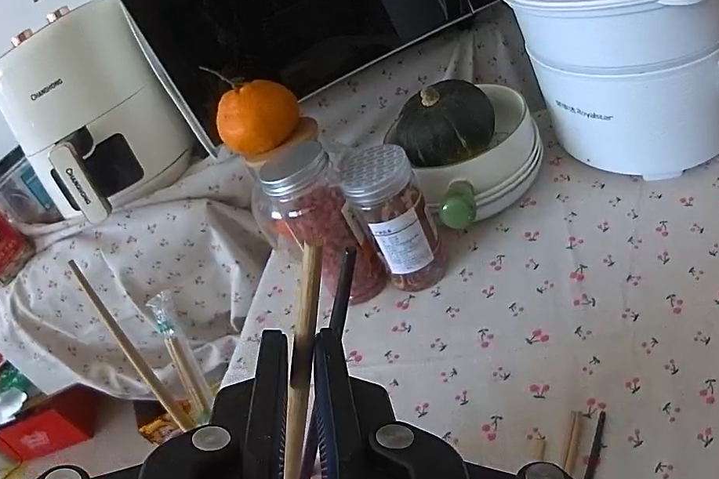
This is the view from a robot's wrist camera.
what is distance of the white electric pot @ [640, 59] to the camera
A rough figure will do.
=> Around 0.29 m
how long is the spice jar @ [378, 180] actually, not in the image
A rough figure will do.
=> Around 0.13 m
check: width of the spice jar @ [378, 180] < 0.03 m? True or false?
=> False
Please estimate how far the spice jar @ [378, 180] lies from the white electric pot @ [640, 59]. A rough figure will do.
=> Around 0.23 m
